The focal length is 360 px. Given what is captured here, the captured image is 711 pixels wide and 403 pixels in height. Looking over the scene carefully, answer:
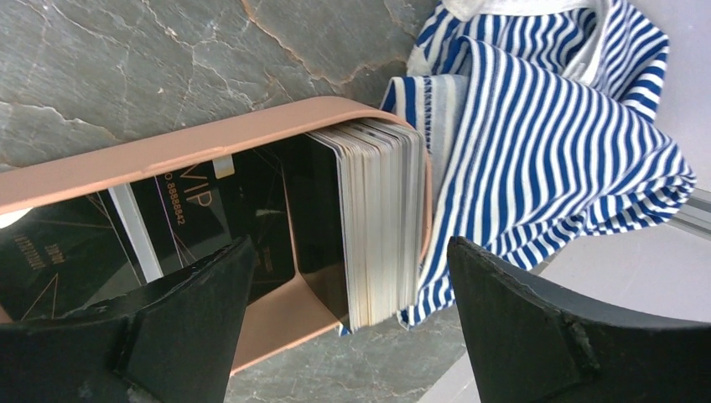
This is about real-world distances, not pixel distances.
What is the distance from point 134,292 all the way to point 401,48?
156 millimetres

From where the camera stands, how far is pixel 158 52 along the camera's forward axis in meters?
0.135

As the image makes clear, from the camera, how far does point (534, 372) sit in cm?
7.8

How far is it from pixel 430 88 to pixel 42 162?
0.156 m

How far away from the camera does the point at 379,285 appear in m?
0.155

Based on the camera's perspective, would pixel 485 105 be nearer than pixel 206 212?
No

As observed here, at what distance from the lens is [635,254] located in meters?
0.338

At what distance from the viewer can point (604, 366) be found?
0.056 m

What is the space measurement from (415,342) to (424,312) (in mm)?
62

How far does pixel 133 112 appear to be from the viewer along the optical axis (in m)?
0.139

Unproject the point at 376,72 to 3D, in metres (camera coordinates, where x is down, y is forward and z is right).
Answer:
(-0.064, 0.179, 0.011)

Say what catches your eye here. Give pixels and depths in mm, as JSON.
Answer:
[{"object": "pink oval plastic case", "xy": [168, 147], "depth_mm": 124}, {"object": "crumpled blue-and-white striped cloth", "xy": [546, 143], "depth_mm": 205}]

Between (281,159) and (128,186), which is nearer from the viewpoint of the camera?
(128,186)

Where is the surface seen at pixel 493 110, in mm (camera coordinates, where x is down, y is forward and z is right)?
(-46, 178, 69)

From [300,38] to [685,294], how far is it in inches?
14.45

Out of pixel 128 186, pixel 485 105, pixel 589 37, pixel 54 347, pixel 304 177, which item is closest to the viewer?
pixel 54 347

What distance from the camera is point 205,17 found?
137mm

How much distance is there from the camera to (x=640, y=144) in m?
0.222
